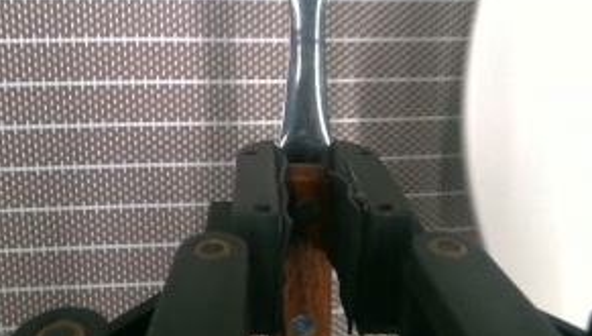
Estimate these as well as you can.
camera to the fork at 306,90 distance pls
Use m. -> 0.098
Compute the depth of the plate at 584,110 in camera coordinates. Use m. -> 0.149
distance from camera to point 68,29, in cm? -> 12.4
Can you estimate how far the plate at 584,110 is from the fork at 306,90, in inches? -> 4.1
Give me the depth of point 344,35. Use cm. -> 14.0
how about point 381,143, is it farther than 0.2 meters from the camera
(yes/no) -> No.
